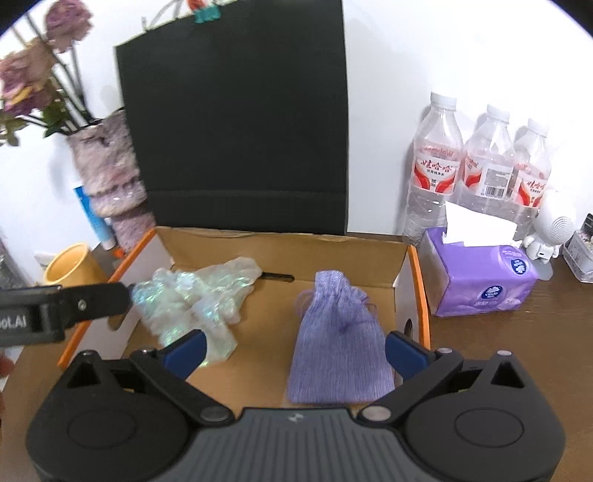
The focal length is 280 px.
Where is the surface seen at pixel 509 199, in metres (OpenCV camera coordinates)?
(0.282, -0.091, 0.278)

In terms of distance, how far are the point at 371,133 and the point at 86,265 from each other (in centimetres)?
44.1

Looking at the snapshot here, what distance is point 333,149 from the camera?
0.234 metres

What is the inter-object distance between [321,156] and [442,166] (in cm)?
15.4

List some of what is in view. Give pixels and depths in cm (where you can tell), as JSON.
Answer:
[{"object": "open cardboard box", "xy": [285, 244], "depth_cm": 31.6}, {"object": "dark wooden table", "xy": [543, 346]}]

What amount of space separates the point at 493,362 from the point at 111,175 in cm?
43.7

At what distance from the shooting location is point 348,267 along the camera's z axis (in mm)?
320

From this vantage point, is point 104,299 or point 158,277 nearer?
point 104,299

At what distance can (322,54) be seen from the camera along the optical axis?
175 mm

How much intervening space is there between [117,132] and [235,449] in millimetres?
403

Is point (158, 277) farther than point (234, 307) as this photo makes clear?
Yes

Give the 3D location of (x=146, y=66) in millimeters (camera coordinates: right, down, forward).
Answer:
(-158, -211, 200)

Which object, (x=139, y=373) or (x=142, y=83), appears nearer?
(x=139, y=373)

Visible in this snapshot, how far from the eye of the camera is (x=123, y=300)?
13.9 cm

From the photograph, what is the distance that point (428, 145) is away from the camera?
0.275 meters

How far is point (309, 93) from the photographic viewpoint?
0.664ft

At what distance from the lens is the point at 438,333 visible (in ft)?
0.907

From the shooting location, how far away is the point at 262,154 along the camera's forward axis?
0.253 meters
